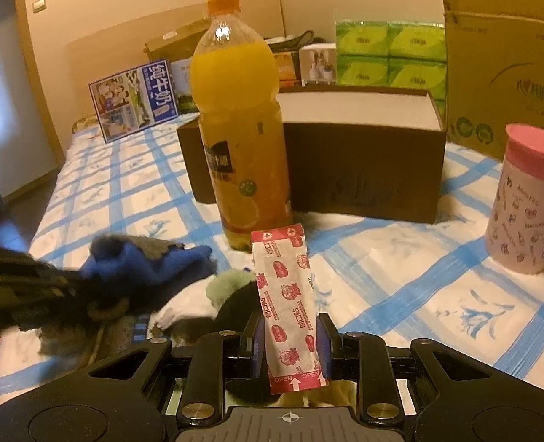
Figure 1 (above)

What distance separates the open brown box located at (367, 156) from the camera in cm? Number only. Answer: 32.9
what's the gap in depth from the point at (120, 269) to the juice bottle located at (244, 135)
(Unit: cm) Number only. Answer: 4.4
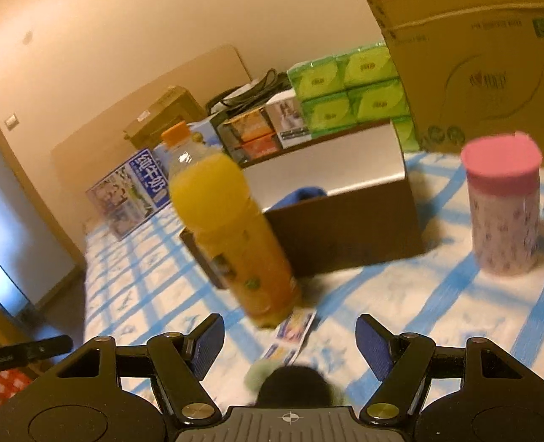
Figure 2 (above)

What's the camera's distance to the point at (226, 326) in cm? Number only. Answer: 43.7
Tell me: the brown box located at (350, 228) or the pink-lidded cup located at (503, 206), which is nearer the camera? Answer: pink-lidded cup
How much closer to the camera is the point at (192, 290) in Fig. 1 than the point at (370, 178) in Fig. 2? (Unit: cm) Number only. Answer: 34.6
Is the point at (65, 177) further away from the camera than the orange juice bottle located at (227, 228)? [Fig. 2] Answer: Yes
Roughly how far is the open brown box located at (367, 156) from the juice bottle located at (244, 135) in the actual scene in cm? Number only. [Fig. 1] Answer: 13.6
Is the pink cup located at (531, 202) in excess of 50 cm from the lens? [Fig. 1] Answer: No
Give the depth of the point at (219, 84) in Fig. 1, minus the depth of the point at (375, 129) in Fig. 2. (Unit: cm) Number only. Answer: -26.4
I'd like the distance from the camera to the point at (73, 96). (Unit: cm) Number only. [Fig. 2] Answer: 149.0
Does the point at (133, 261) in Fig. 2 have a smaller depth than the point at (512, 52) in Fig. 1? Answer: No
